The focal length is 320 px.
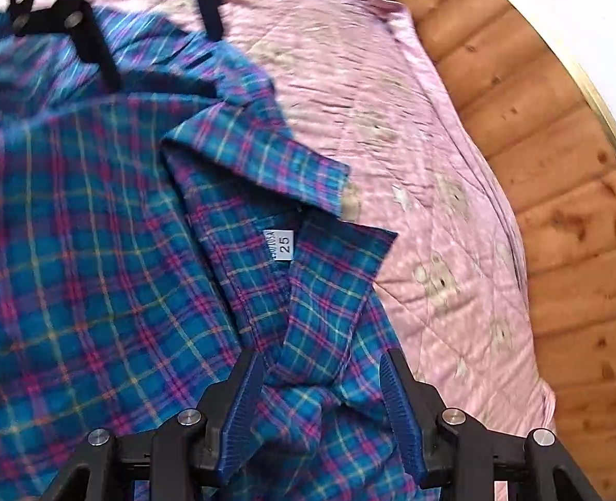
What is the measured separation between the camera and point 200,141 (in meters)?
0.21

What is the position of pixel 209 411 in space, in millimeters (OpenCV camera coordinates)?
(-27, 43, 75)

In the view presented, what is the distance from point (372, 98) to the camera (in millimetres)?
375

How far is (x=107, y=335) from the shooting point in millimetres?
134

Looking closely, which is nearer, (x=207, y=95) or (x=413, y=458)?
(x=413, y=458)

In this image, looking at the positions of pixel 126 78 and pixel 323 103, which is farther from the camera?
pixel 323 103

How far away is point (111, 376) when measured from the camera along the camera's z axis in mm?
126

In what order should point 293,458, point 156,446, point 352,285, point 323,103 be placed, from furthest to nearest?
point 323,103, point 352,285, point 293,458, point 156,446

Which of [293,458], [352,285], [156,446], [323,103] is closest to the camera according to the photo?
[156,446]

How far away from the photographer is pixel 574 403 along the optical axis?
29.1cm

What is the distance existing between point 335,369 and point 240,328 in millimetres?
68

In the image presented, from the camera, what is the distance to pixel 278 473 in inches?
5.95

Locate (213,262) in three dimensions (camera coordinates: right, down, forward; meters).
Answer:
(-0.058, 0.007, 0.190)

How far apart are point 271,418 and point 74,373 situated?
0.11m

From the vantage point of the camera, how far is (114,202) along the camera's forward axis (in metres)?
0.16

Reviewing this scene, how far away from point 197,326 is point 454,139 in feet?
1.45

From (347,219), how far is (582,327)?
1.161ft

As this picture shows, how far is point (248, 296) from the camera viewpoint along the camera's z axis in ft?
0.63

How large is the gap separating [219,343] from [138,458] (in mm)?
106

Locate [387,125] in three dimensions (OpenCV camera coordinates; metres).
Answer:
(0.097, -0.156, 0.363)

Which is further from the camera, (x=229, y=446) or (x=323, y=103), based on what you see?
(x=323, y=103)

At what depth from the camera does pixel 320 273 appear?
0.742 feet

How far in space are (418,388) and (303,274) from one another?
0.14 meters
